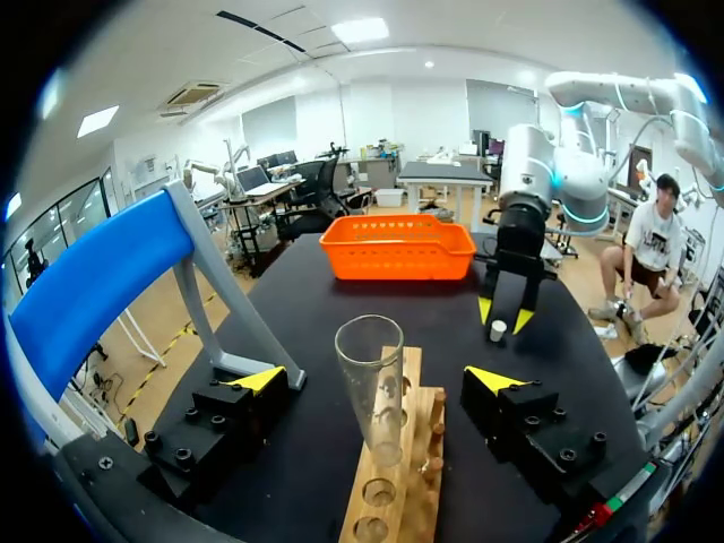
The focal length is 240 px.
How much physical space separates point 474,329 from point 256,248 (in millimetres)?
2021

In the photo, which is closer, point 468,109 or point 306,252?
point 306,252

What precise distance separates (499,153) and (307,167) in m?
3.738

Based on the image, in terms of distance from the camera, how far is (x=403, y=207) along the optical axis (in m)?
3.537

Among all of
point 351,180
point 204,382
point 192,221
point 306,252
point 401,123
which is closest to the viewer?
point 192,221

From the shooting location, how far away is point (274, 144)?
185.70 inches

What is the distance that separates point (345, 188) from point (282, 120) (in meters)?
2.829

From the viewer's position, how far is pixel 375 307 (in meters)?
0.409

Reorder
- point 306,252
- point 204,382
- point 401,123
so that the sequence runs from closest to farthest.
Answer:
point 204,382 → point 306,252 → point 401,123

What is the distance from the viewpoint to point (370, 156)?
3634 millimetres

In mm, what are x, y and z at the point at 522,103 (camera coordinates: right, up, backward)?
(3240, 3928, -3357)

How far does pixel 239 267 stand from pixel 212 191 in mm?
3103

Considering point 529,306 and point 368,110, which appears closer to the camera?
point 529,306

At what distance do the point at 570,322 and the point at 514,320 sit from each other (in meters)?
0.121

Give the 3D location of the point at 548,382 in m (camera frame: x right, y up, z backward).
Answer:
(0.232, -0.133, -0.237)

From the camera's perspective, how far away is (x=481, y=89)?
3.431 meters

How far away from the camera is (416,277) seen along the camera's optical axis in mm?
460

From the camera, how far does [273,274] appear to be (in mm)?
534

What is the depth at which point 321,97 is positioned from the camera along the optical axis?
3.990m

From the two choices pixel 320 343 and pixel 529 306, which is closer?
pixel 529 306

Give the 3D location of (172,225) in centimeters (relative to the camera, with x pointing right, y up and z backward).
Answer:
(-17.7, 5.1, -15.2)

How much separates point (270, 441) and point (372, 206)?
3.678 metres

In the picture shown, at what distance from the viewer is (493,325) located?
0.308 m
